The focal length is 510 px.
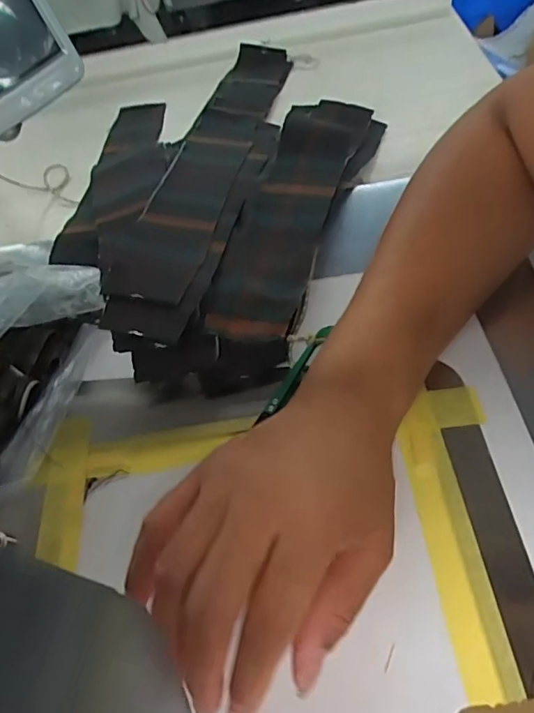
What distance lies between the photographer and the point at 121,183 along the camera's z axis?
461 mm

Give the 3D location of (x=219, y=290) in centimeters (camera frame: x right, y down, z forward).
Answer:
(-3.2, -4.4, 34.3)

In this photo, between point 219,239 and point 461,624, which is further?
point 219,239

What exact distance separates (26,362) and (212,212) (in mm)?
173

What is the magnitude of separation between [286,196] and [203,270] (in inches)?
3.81

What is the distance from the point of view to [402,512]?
0.886ft

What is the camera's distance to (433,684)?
22.4 centimetres

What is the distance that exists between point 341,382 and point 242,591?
0.364ft

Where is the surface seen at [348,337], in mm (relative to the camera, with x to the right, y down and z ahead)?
(43, -10, 271)

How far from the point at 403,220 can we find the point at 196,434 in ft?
0.59

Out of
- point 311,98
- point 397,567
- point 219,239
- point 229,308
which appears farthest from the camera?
point 311,98

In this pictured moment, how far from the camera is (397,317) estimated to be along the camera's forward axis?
26.6 centimetres

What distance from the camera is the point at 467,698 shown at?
21.9 centimetres

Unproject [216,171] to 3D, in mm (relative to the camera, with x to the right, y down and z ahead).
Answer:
(-44, -160, 444)

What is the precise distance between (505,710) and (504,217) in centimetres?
24.9

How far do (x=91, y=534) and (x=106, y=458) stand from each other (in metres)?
0.04

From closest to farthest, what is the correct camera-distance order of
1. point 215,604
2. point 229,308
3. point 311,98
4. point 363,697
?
1. point 215,604
2. point 363,697
3. point 229,308
4. point 311,98

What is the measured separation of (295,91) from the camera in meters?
0.53

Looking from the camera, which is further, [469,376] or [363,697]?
[469,376]

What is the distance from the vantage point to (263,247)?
1.179 ft

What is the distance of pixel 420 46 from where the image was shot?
21.49 inches

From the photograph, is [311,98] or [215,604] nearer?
[215,604]

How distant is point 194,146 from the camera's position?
1.518 ft
